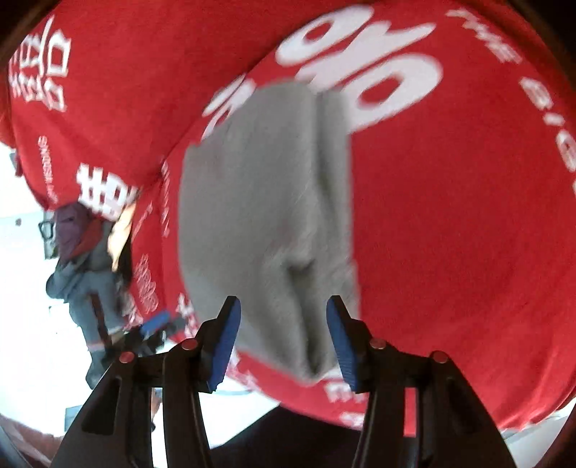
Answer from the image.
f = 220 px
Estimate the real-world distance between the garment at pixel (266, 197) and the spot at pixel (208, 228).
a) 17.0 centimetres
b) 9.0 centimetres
b
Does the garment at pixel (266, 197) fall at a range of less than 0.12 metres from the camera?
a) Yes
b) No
b
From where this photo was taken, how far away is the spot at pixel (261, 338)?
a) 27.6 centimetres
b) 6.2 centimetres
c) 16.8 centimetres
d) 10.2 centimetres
c
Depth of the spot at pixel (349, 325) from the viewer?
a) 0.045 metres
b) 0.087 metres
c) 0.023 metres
b
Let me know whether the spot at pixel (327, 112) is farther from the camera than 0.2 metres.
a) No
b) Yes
a
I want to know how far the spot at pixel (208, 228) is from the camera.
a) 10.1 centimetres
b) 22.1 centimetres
b
